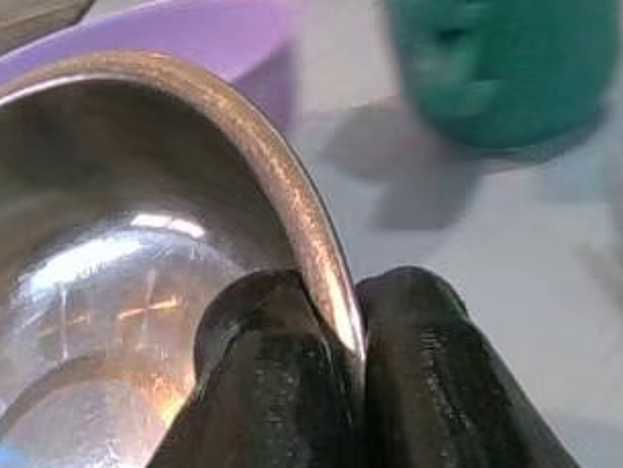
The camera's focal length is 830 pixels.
[INFO] camera-to-spot at pixel column 342, row 328 distance: 8.4 centimeters.
[INFO] estimated depth of the spot at pixel column 317, row 211: 9.4 centimeters.
[INFO] the spot at pixel column 139, row 146 camera depth: 15.0 centimeters.
[INFO] the spot at pixel column 209, row 268 depth value: 15.1 centimeters.
[INFO] the spot at pixel column 458, row 186 depth (from camera): 26.9 centimeters.
[INFO] the spot at pixel column 389, row 409 z-depth: 7.2 centimeters.
[INFO] estimated depth of the spot at pixel column 607, row 195: 24.4 centimeters.
